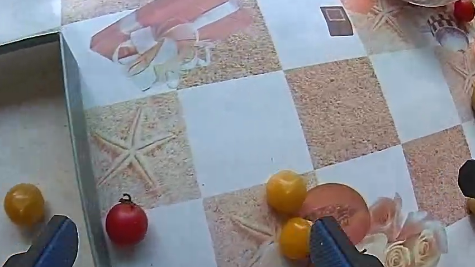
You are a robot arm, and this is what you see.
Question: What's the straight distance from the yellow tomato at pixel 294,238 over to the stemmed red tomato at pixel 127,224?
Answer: 83mm

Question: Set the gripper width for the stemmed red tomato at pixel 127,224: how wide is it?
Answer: 22mm

